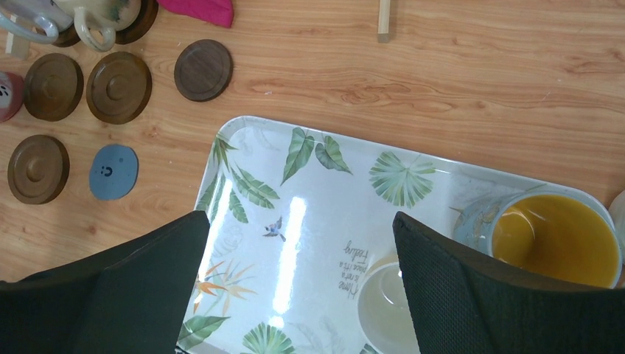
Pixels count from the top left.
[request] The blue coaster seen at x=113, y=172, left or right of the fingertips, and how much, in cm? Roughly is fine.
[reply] Best guess: 28 centimeters to the left.
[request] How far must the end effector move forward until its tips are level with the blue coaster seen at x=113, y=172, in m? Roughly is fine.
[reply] 0.22 meters or so.
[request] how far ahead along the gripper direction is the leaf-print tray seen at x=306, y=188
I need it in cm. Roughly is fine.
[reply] About 16 centimeters.
